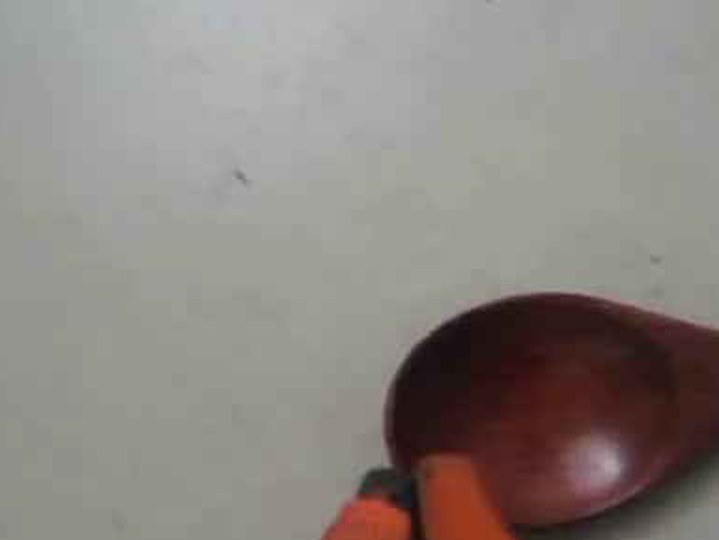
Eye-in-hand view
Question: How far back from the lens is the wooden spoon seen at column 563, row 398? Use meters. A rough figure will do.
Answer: 0.16

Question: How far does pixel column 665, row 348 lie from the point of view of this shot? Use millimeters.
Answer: 150

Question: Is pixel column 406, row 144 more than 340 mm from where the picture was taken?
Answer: no

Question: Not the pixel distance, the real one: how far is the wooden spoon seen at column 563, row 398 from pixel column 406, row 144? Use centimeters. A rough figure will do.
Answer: 6

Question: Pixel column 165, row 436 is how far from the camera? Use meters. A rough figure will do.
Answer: 0.18

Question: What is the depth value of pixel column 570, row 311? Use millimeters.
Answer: 156

